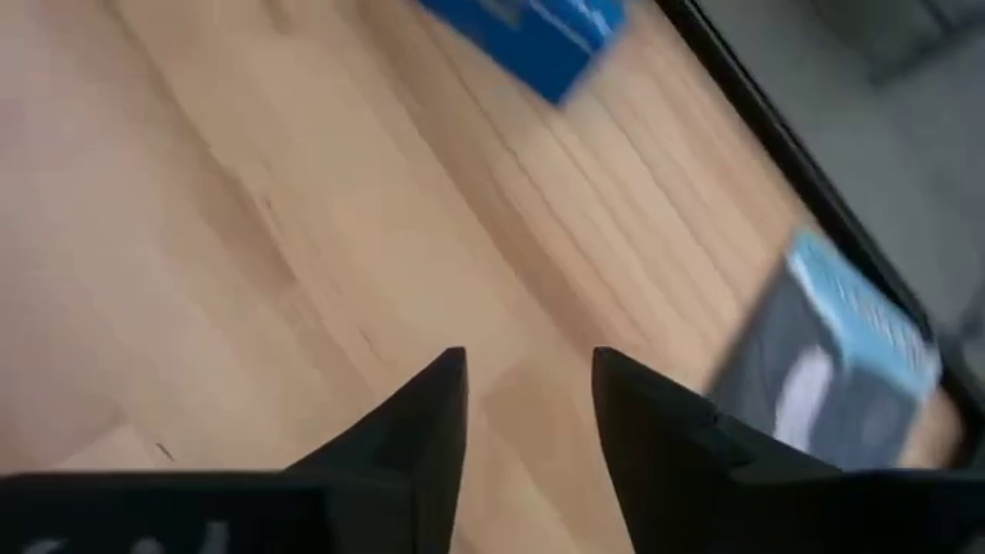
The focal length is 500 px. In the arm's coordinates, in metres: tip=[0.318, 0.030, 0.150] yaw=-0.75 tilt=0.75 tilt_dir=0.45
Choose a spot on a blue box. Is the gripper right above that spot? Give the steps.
Blue box: at (545, 37)
Spot straight below the gripper: (406, 415)
Gap right in the picture ≈ 0.068 m
Gap up in the picture ≈ 0.235 m
Picture right, in the arm's axes = (cos(yaw), sin(yaw)) = (cos(-0.75), sin(-0.75)) = (0.732, -0.682)
Picture up, in the arm's axes = (-sin(yaw), cos(yaw)) = (0.682, 0.732)
Move = gap right · picture right + gap up · picture up = 0.068 · (0.732, -0.682) + 0.235 · (0.682, 0.732) = (0.210, 0.126) m
Target = tip + move = (0.318, 0.030) + (0.210, 0.126) = (0.528, 0.156) m
Length of the move = √(0.210² + 0.126²) = 0.245 m
Lined up (within 0.02 m)? 0.245 ≥ 0.02, so no
